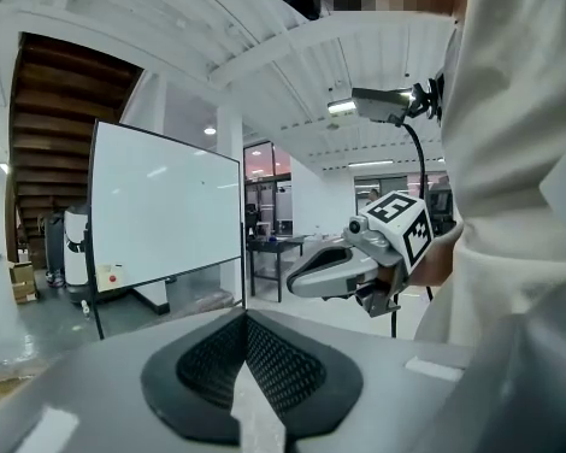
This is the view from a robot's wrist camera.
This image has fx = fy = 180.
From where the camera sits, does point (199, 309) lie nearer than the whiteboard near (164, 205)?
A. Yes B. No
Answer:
B. No
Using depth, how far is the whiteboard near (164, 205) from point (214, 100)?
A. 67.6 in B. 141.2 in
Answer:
A. 67.6 in
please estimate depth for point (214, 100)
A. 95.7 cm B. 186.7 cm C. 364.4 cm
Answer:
B. 186.7 cm
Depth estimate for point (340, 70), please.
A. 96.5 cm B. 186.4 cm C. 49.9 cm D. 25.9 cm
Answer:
B. 186.4 cm
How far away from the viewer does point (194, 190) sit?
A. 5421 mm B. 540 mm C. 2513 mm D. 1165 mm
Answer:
D. 1165 mm
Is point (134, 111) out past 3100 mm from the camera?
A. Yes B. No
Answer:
B. No
